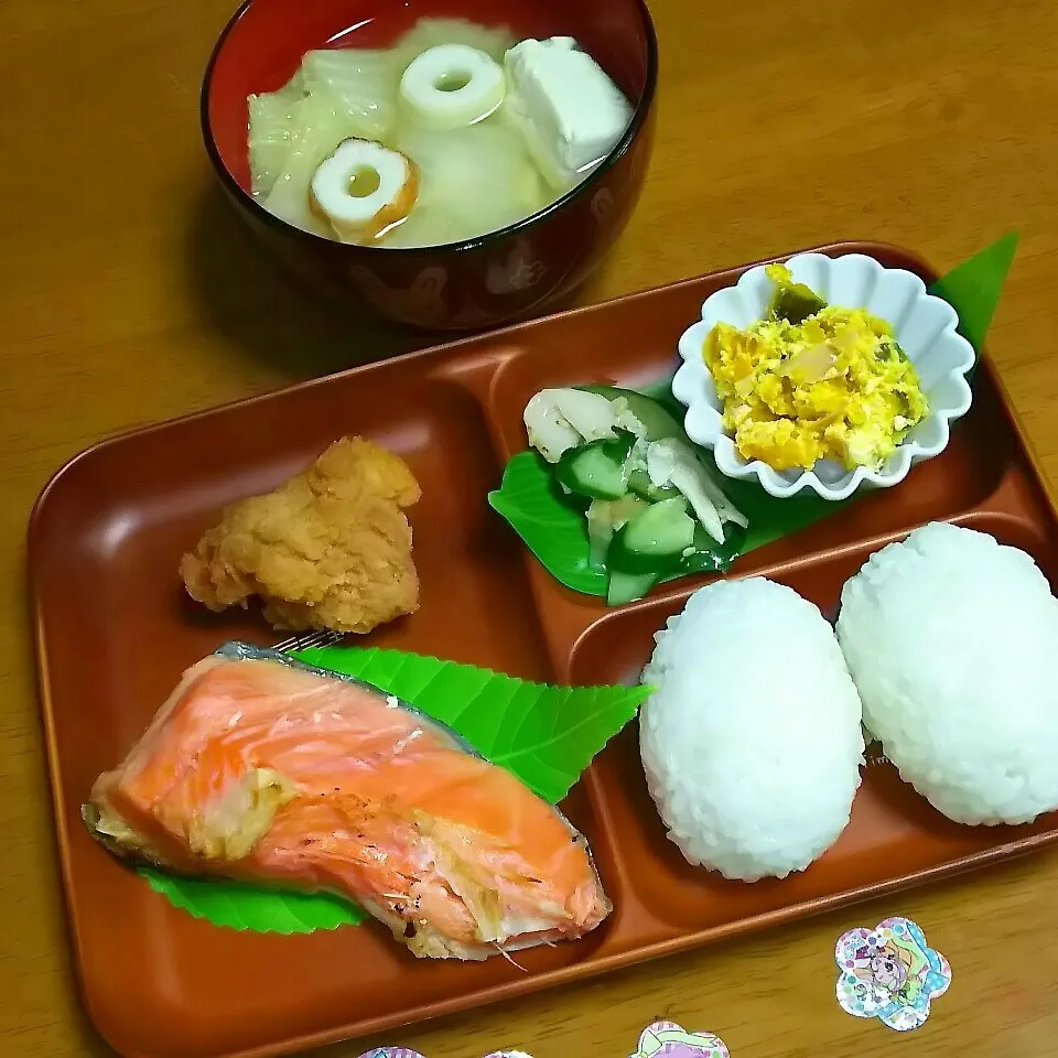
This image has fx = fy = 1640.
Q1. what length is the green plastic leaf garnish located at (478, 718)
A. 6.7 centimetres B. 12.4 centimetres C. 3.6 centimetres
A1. B

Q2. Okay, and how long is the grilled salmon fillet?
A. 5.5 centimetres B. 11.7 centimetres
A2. B

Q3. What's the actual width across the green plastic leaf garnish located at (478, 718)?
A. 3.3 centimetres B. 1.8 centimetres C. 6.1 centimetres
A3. C

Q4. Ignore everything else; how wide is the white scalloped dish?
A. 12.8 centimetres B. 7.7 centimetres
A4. B

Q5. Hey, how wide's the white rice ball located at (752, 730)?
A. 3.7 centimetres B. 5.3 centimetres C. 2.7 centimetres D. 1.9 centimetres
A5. B

